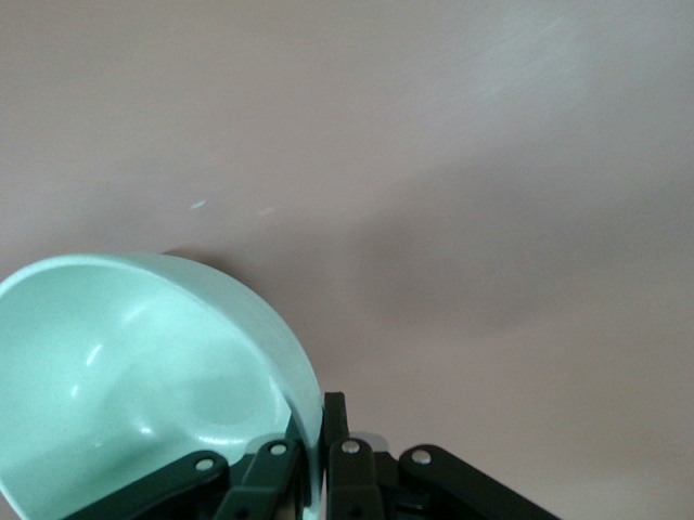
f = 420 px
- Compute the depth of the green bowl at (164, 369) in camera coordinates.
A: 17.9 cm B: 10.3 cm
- A
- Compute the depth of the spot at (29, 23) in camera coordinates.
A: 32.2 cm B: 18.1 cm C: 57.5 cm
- A
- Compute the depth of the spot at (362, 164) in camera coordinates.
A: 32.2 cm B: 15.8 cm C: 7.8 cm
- A
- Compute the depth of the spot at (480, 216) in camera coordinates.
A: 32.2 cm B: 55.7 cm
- A
